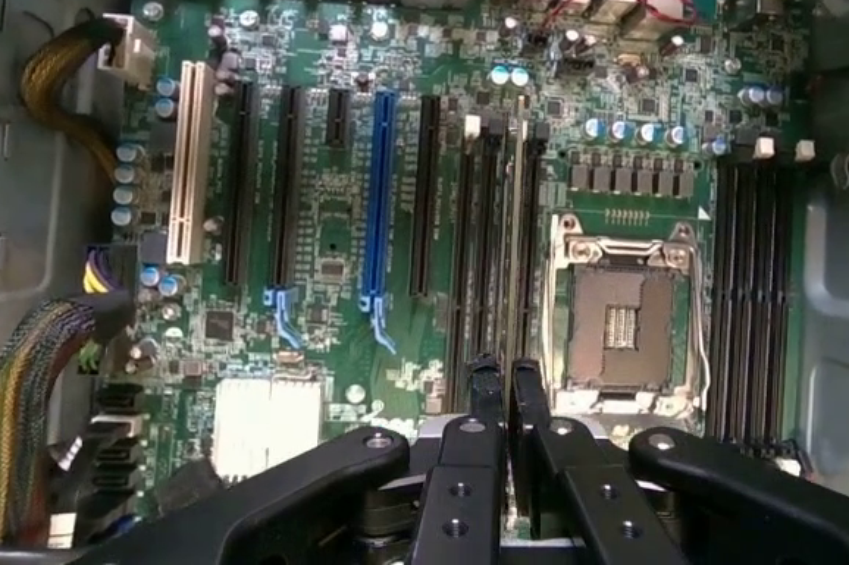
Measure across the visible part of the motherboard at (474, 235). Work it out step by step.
Physical span ≈ 27.5 cm
Opposite edges: (111, 242), (715, 231)
Span in pixels = √((715 − 111)² + (242 − 231)²) = 604 px
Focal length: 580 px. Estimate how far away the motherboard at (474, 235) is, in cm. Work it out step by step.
Distance = focal length × physical span / span in pixels = 580 × 27.5 / 604 = 26.4 cm
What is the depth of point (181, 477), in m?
0.206
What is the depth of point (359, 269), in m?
0.261
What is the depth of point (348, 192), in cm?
26.1
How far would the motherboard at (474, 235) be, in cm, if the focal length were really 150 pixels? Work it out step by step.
Distance = focal length × physical span / span in pixels = 150 × 27.5 / 604 = 6.8 cm
